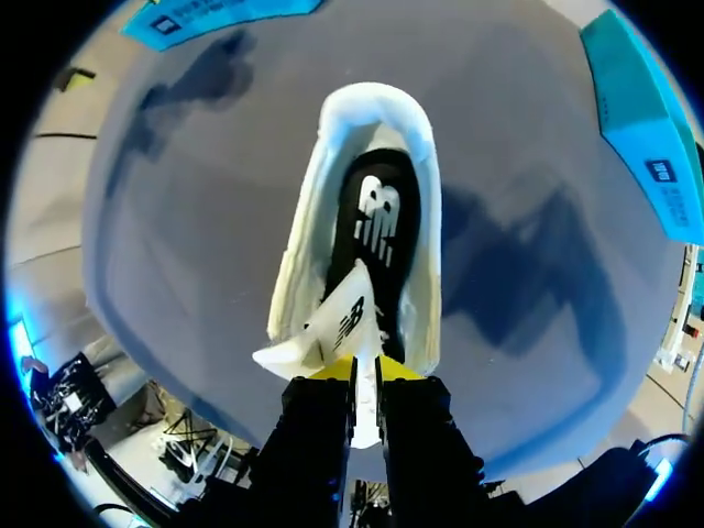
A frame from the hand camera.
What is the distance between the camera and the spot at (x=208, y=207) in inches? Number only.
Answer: 7.8
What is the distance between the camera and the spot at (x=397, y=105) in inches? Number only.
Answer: 2.8
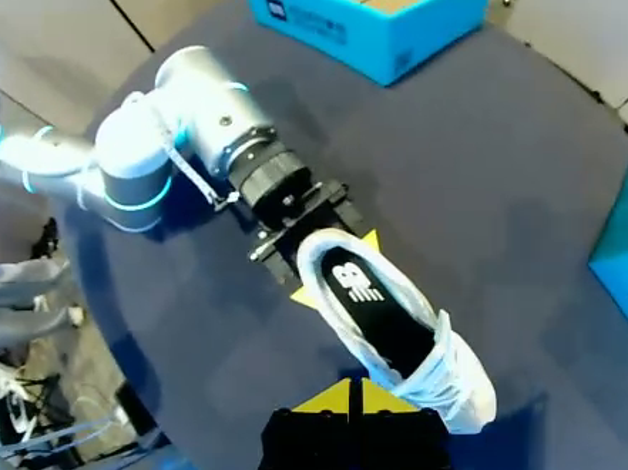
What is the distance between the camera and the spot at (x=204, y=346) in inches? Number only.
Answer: 15.1
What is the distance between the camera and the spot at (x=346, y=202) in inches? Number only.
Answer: 13.4
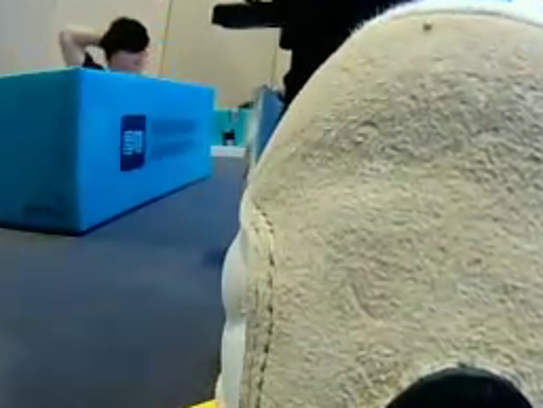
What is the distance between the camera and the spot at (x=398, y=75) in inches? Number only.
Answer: 2.2
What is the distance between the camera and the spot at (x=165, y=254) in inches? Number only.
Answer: 13.3
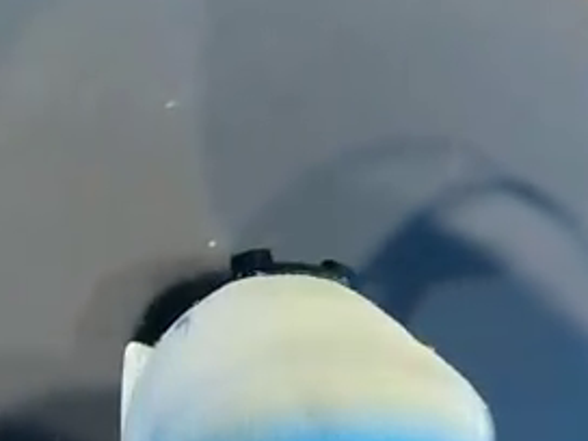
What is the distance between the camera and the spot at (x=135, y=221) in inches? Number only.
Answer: 6.3
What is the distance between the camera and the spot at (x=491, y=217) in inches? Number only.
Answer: 7.5
